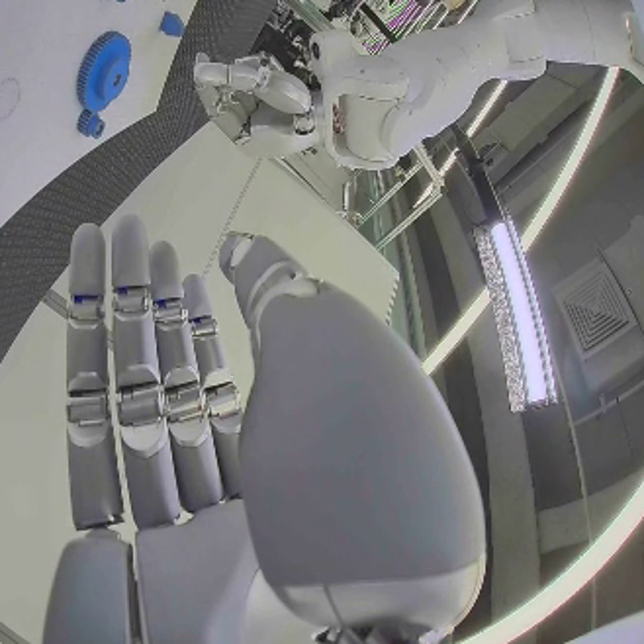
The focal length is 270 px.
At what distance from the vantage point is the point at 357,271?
1.51 metres

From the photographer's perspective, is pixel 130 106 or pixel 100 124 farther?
pixel 130 106

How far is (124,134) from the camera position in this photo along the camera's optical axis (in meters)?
0.23

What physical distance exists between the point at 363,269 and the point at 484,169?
919 mm

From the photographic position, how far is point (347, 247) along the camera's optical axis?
4.842 ft

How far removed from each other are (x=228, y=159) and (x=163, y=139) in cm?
89.3

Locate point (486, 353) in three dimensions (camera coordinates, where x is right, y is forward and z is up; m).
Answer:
(1.430, 2.093, -0.194)

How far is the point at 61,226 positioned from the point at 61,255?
4.6cm

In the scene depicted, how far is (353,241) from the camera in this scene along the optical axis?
1485mm

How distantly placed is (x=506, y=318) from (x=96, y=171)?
0.79m

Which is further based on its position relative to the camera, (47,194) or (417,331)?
(417,331)

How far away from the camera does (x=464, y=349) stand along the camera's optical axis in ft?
7.58

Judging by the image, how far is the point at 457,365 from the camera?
230.2 centimetres

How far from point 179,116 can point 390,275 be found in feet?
4.51

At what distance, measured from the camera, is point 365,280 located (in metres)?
1.53

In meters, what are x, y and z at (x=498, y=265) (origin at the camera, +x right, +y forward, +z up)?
(0.448, 0.600, 0.116)

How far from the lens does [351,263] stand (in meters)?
1.49

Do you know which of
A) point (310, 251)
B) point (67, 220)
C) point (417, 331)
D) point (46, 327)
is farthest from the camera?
point (417, 331)

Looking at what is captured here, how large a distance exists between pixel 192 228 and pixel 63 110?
111.9 centimetres

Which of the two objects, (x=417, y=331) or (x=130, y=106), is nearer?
(x=130, y=106)

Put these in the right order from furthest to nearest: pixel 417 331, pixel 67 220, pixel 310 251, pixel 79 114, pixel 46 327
pixel 417 331, pixel 310 251, pixel 46 327, pixel 67 220, pixel 79 114

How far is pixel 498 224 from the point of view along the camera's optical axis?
0.60 m

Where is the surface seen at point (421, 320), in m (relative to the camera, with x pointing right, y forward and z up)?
(1.039, 2.696, 0.023)
